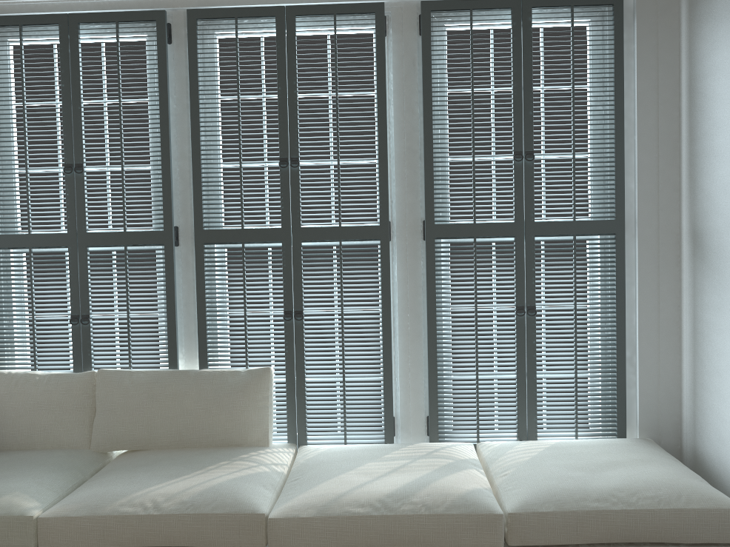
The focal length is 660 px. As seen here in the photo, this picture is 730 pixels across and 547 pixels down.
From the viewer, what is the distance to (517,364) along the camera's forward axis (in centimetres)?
288

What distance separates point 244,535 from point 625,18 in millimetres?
2593

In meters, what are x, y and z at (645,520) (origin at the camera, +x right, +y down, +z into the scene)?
(0.91, 0.81, 2.14)

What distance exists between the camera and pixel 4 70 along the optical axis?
2966 mm

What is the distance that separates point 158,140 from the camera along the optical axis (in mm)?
2959

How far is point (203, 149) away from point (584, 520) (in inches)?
82.6

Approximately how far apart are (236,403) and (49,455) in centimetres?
79

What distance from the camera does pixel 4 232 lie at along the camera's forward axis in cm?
301

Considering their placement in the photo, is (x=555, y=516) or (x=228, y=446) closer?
(x=555, y=516)

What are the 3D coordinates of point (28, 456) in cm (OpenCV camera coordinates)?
(-139, 76, 272)

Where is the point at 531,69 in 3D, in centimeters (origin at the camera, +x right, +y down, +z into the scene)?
(71, -88, 282)

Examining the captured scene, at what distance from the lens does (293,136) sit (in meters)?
2.87

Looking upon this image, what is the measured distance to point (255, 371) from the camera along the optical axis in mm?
2863

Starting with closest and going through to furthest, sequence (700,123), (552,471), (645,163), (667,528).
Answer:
(667,528)
(552,471)
(700,123)
(645,163)

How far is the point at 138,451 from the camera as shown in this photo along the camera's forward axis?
110 inches

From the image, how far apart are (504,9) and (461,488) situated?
1.97 meters

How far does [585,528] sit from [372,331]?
1.17m

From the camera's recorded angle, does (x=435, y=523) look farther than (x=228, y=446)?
No

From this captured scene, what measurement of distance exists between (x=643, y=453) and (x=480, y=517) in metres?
0.85

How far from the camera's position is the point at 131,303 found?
293 cm

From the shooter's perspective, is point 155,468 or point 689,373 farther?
point 689,373

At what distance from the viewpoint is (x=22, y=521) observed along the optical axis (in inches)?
86.9

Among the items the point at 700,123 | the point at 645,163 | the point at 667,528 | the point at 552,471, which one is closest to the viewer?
the point at 667,528
